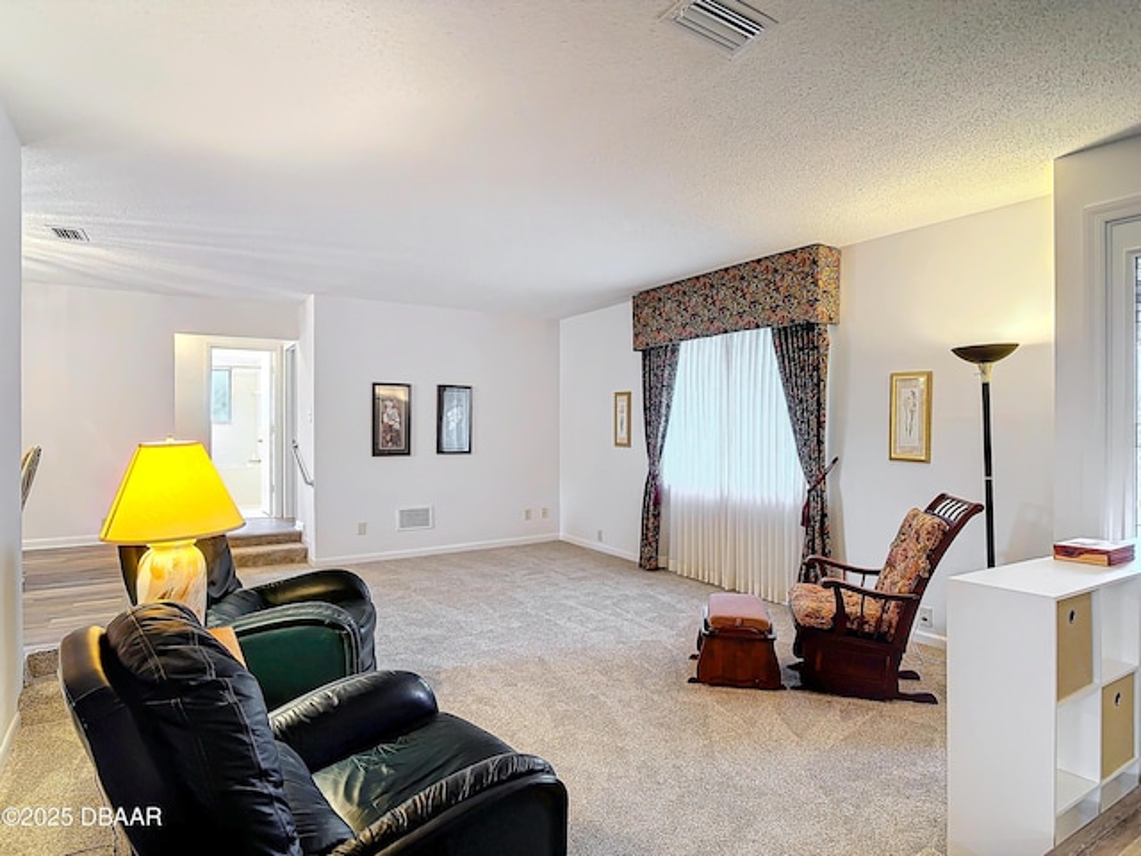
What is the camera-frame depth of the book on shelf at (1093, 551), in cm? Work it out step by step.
Opposite edges: (1053, 549), (1135, 555)
True size parallel to the image plane ≈ 31.2 cm
Apparent size = √((1135 − 1053)² + (555 − 549)²) = 82 px
Focal length ≈ 650 px
Depth = focal length × true size / apparent size = 650 × 31.2 / 82 = 247.3 cm
